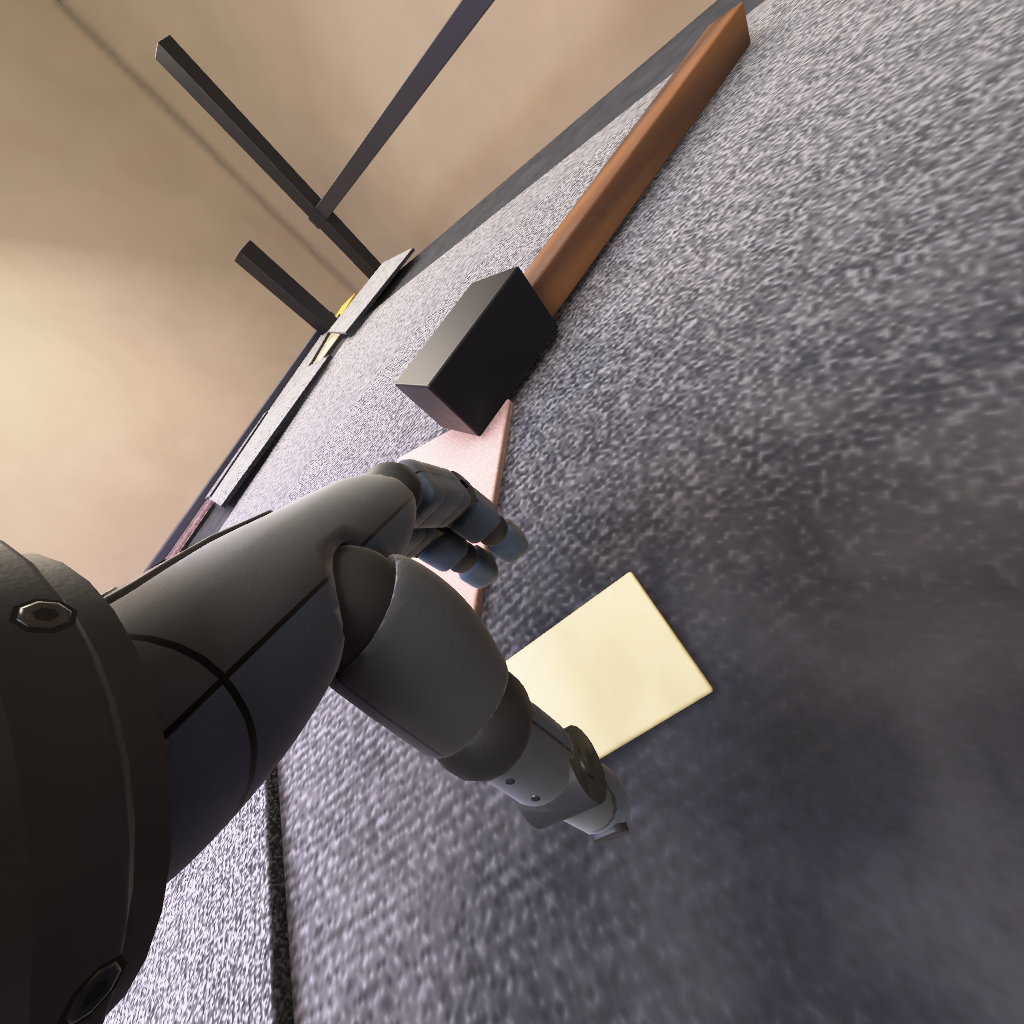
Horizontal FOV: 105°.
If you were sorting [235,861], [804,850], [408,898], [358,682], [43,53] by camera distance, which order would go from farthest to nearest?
[43,53] → [235,861] → [408,898] → [804,850] → [358,682]

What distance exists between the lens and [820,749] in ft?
0.393

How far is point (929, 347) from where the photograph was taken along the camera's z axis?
15.7cm

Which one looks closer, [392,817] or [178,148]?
[392,817]

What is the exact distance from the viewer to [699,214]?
0.305m

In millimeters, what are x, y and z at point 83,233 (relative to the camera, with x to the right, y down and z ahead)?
(-1676, -1089, 1542)

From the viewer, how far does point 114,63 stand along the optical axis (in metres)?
1.633

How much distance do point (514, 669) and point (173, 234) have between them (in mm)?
2522

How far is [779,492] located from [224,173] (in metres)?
2.810

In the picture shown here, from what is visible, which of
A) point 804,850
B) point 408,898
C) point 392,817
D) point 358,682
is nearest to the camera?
point 358,682

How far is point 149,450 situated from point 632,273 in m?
2.093

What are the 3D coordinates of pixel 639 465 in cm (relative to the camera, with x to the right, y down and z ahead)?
(7.1, -2.6, 21.8)

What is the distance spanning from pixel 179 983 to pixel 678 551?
36.7 cm

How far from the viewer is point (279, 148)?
5.778ft

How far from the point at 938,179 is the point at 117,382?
7.570 ft

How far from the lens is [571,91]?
131.6 cm

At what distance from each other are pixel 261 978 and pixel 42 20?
296.2 centimetres

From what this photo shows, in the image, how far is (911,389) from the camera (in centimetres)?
15.3

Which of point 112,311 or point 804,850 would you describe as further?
point 112,311

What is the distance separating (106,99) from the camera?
5.281ft

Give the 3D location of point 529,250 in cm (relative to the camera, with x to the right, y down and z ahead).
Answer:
(2.2, -33.5, 50.5)

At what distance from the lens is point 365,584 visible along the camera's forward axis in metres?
0.068
